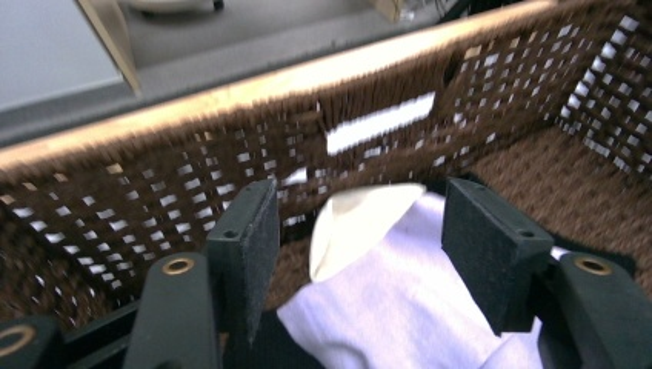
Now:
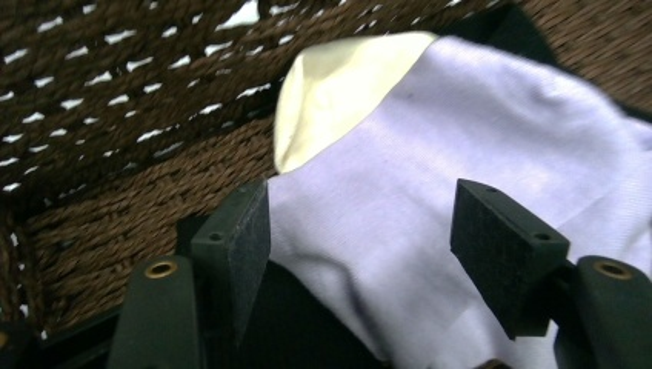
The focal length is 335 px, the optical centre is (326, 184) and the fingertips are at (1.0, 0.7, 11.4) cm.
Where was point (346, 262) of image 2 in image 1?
[363, 350]
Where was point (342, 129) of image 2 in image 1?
[359, 252]
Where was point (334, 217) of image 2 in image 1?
[354, 315]
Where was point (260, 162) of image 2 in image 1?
[296, 273]
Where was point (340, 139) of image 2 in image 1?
[358, 258]
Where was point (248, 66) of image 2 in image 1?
[296, 206]
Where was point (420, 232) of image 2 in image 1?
[417, 330]
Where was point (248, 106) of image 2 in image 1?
[289, 232]
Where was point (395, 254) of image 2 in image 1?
[400, 345]
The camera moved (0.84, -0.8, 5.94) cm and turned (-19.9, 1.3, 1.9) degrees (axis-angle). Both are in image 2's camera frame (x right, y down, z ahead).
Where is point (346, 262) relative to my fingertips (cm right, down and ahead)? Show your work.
In image 1: (363, 350)
Lens distortion: small
Corrected for the turn = (363, 350) rotated by (19.9, -1.3, -1.9) degrees = (355, 221)
Shift in y = 221 - 262 = -41 px
Pixels from centre = 221 - 184 = 37 px
Depth = (focal length × move down - pixels from centre × move ahead) / shift = (335 × (-0.8) - 37 × 5.94) / (-41) = (-268 - 219.78) / (-41) = -487.78 / (-41) = 11.9 cm
Right of the camera = (x - centre x) × depth / focal length = (346 - 326) × 11.9 / 335 = 0.7 cm
Down from the camera = (y - centre y) × depth / focal length = (262 - 184) × 11.9 / 335 = 2.8 cm
Offset = (right, down, depth) - fingertips = (0.7, 2.8, 11.9) - (1.0, 0.7, 11.4) = (-0.3, 2.1, 0.5) cm
If I closed now, would that point be between the fingertips? no
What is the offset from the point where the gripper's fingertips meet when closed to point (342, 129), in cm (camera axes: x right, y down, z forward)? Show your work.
In image 1: (359, 252)
Lens distortion: small
Corrected for the turn = (359, 252) rotated by (19.9, -1.3, -1.9) degrees = (351, 133)
Shift in x = 351 - 342 = 9 px, too small to triangulate
Depth ≈ 15.4 cm
Right of the camera = (x - centre x) × depth / focal length = (342 - 326) × 15.4 / 335 = 0.7 cm
Down from the camera = (y - centre y) × depth / focal length = (129 - 184) × 15.4 / 335 = -2.5 cm
Offset = (right, down, depth) - fingertips = (0.7, -2.5, 15.4) - (1.0, 0.7, 11.4) = (-0.3, -3.2, 4.0) cm
If I closed now, would that point be between the fingertips? no
